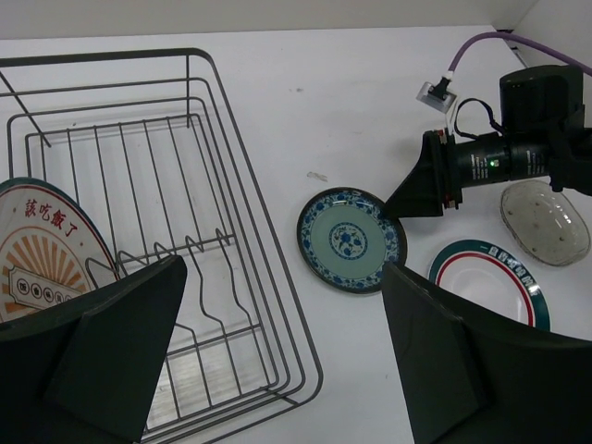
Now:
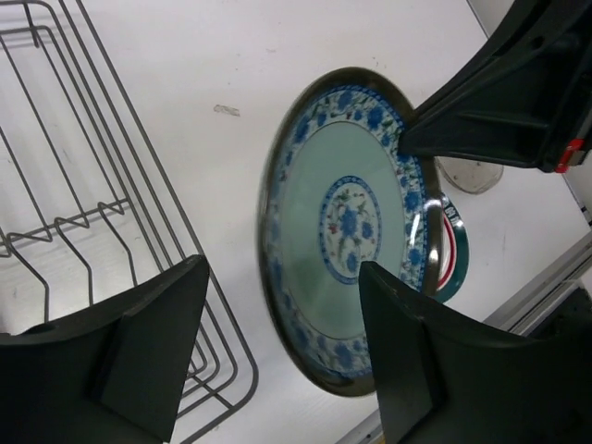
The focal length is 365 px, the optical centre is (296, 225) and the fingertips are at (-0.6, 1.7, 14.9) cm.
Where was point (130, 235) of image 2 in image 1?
[233, 264]
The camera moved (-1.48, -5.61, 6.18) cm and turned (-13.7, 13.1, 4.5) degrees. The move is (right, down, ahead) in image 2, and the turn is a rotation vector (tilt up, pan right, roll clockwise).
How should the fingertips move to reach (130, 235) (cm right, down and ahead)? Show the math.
In image 1: (233, 264)
Lens distortion: small
Without the rotation = (233, 264) rotated by (13.7, -13.1, -4.5) degrees = (141, 184)
Shift in y = 184 - 235 = -51 px
Pixels from centre = 184 - 225 = -41 px
Depth = (focal length * move down - pixels from centre * move ahead) / shift = (365 * (-5.61) - (-41) * 6.18) / (-51) = (-2047.65 - (-253.38)) / (-51) = -1794.27 / (-51) = 35.2 cm
Right of the camera = (x - centre x) * depth / focal length = (130 - 296) * 35.2 / 365 = -16.0 cm
Down from the camera = (y - centre y) * depth / focal length = (235 - 225) * 35.2 / 365 = 1.0 cm
From the fingertips = (right, down, depth) - fingertips = (-16.0, 1.0, 35.2) - (-0.6, 1.7, 14.9) = (-15.4, -0.7, 20.3) cm
Between the fingers? no
